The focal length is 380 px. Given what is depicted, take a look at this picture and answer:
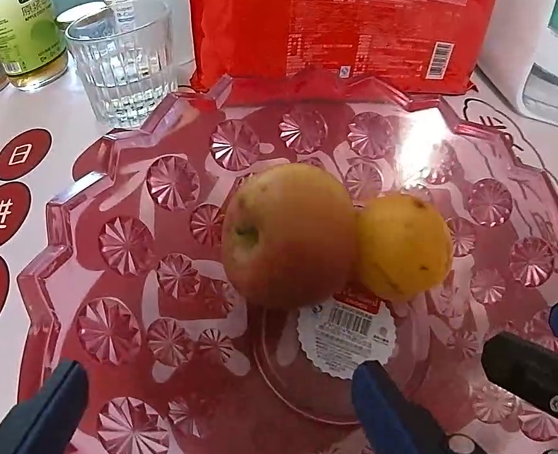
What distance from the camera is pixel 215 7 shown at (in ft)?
0.775

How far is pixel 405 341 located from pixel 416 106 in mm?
138

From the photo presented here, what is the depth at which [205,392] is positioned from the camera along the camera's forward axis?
15.0cm

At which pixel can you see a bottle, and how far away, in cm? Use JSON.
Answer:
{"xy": [15, 15], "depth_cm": 25.1}

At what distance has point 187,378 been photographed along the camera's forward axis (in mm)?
151

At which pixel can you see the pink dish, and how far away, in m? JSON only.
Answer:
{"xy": [79, 284], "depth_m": 0.133}

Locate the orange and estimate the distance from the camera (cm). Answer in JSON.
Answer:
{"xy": [402, 248], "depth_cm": 16.9}

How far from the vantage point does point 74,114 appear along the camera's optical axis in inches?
11.52

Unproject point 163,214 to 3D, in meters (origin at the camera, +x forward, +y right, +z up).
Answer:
(0.181, -0.057, 0.007)

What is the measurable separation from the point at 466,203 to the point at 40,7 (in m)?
0.395

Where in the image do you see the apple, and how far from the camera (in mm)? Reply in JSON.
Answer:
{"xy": [289, 236], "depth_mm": 156}

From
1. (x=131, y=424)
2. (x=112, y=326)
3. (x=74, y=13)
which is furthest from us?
(x=74, y=13)

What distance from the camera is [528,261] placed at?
0.181 metres

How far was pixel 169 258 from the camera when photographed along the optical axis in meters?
0.178

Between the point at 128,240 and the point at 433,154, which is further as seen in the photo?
the point at 433,154

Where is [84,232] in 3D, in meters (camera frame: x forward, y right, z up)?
(0.145, -0.082, -0.001)

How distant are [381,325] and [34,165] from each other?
275 millimetres

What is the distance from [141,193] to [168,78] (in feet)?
0.496

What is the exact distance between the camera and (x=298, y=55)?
27.4cm

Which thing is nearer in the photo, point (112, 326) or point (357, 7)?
point (112, 326)

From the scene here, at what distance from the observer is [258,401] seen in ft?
0.531
